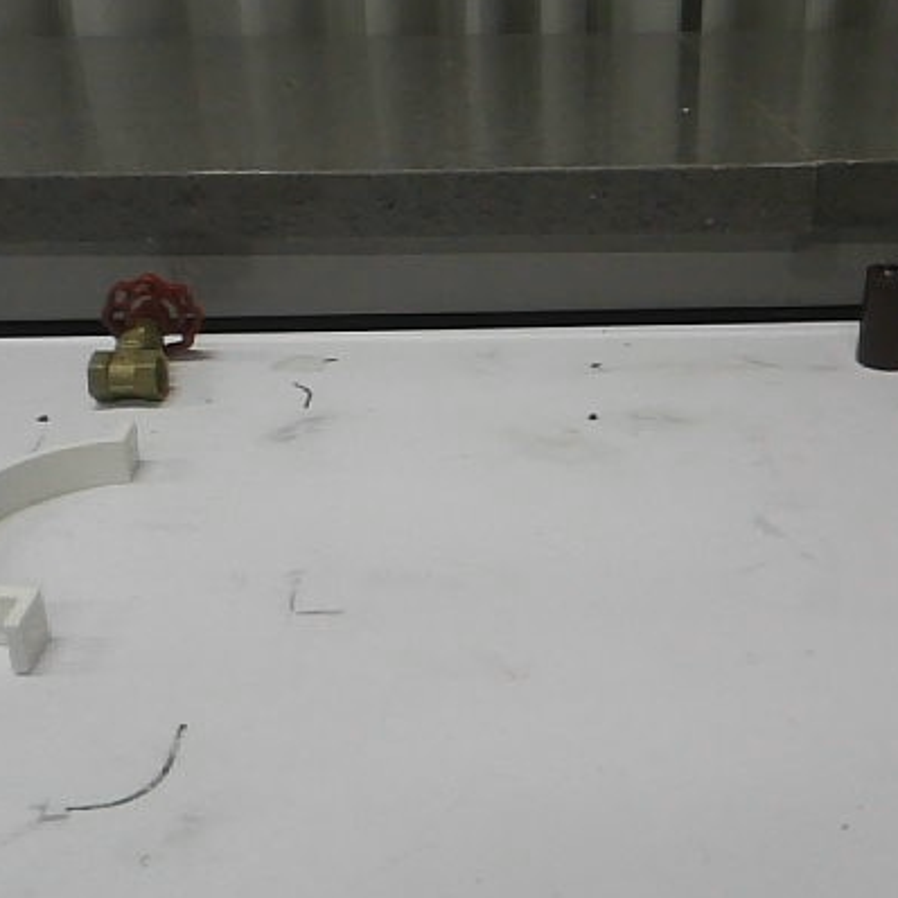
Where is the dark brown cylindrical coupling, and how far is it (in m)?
(890, 294), 0.576 m
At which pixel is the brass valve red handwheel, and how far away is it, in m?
(150, 314), 0.600 m
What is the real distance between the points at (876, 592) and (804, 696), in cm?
7.1
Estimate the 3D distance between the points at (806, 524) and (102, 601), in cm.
27.6
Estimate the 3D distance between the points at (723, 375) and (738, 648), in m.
0.24
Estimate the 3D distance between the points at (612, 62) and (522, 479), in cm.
89.4
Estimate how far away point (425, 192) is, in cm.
62.0
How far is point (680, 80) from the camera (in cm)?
125.8
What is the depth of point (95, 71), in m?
1.25
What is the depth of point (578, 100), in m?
1.25
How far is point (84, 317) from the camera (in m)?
0.67
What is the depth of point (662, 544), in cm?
44.4
